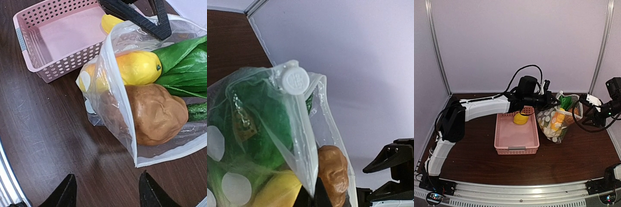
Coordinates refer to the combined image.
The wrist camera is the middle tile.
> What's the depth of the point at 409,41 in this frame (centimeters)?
approx. 36.4 centimeters
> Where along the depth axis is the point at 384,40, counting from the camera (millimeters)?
approx. 391 millimeters
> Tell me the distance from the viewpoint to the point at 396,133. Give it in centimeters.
approx. 48.9 centimeters
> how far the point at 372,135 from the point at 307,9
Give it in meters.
approx. 0.519 meters
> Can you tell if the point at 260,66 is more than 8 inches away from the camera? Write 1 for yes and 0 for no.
1
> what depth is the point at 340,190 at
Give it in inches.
approx. 5.2 inches
